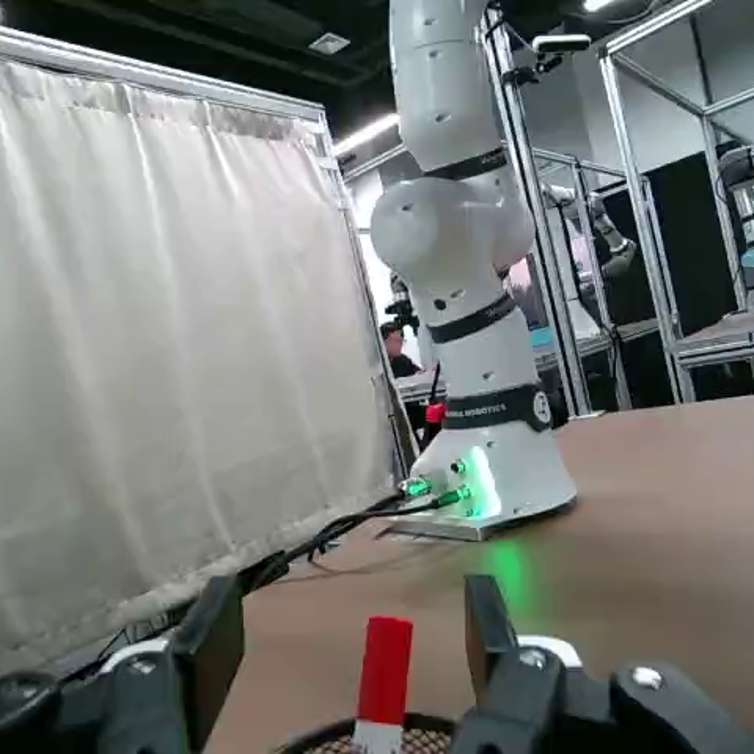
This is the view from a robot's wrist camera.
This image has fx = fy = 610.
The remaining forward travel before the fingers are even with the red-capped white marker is 15 mm.
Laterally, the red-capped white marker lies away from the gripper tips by 7 mm to the right.
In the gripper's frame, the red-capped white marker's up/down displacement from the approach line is 37 mm down.
